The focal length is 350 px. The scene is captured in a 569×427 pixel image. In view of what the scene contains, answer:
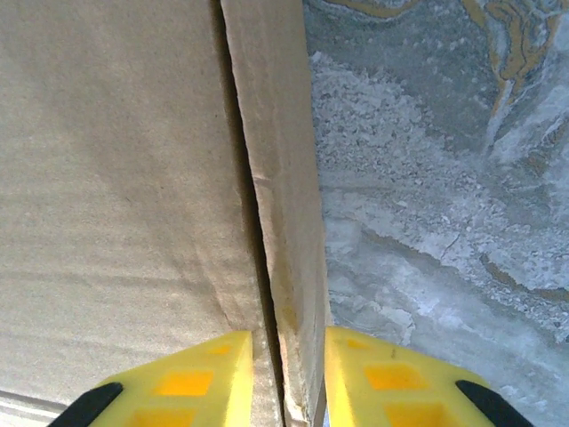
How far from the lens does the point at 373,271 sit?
0.442ft

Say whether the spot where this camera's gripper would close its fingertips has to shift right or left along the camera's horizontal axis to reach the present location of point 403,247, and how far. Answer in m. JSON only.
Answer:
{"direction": "right", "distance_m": 0.042}

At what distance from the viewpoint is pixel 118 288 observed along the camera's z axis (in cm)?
16.4

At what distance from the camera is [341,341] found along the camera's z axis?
0.081m

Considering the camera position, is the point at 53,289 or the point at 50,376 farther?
the point at 50,376

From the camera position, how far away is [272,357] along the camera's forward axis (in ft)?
0.476

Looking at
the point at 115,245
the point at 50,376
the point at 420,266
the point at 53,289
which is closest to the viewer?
the point at 420,266

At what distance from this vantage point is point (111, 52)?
4.73 inches

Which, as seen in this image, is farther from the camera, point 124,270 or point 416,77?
point 124,270

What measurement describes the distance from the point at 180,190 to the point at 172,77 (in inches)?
1.58

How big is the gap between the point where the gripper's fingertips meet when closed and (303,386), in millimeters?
27

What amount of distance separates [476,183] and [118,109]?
0.128 metres

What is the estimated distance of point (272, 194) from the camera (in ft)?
0.311

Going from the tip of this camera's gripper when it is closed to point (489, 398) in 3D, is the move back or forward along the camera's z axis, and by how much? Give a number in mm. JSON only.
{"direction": "back", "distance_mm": 35}

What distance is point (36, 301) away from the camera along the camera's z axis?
0.188 meters

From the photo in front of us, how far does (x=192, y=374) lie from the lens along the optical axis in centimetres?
7.1

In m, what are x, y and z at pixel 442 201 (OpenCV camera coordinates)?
(0.054, -0.004, 0.119)

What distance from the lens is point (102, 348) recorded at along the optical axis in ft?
0.610

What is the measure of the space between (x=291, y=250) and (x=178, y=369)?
4.4 centimetres

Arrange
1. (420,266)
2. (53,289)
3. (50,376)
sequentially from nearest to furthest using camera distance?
(420,266) → (53,289) → (50,376)

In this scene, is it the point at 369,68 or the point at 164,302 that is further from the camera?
the point at 164,302

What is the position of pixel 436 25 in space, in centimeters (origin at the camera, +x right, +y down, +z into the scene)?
(4.5, -5.6, 10.3)

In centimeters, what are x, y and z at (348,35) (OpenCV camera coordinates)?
(2.0, -5.7, 11.0)

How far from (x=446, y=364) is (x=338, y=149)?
0.253 feet

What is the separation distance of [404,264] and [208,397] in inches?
3.61

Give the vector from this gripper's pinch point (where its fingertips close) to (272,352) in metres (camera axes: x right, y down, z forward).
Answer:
(-0.007, 0.023, 0.051)
